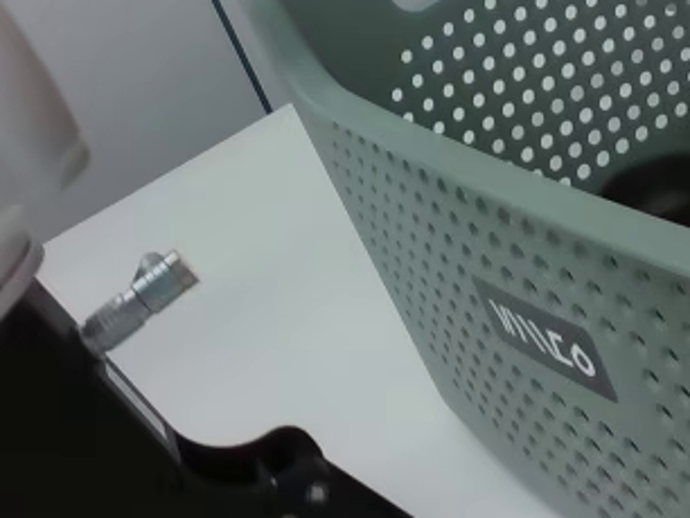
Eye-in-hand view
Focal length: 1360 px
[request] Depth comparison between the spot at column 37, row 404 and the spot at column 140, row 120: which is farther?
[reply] The spot at column 140, row 120
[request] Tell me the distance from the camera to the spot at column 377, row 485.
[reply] Roughly 19.0 inches
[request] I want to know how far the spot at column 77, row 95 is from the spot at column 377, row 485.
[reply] Roughly 21.6 inches
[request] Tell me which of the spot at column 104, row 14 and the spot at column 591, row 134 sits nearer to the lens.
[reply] The spot at column 591, row 134
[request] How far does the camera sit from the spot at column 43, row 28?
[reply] Roughly 36.8 inches
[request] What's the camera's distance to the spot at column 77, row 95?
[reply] Roughly 37.7 inches
